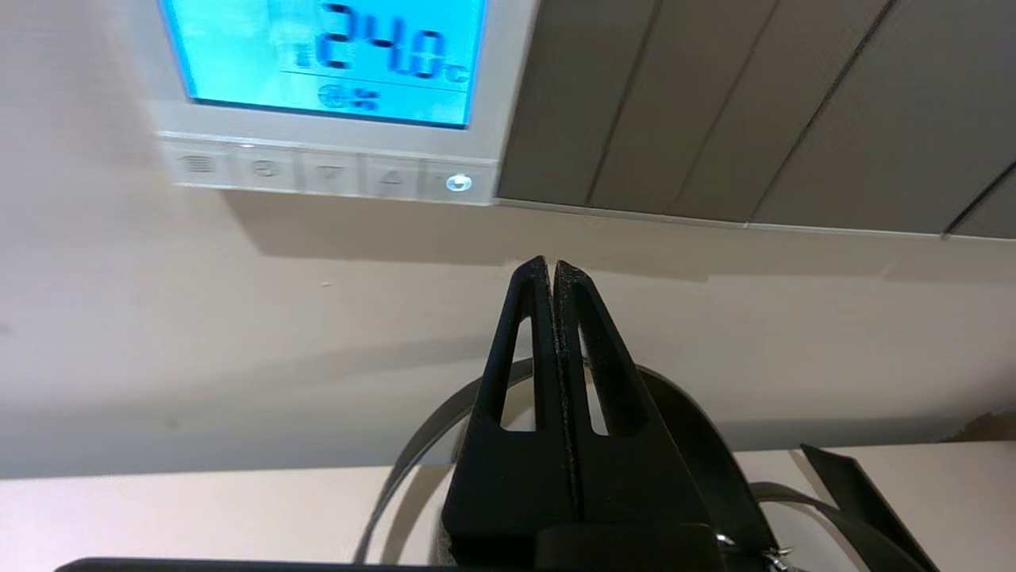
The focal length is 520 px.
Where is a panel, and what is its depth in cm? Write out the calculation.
Location: (508, 80)
Opposite edges: (148, 102), (514, 102)
Size in pixels = 514 − 148 = 366 px
Real size ≈ 8.4 cm
Depth = focal length × real size ÷ size in pixels = 520 × 8.4 ÷ 366 = 11.9 cm
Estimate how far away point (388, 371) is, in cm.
24.8
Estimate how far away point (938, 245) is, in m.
0.220
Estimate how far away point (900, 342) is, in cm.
28.5
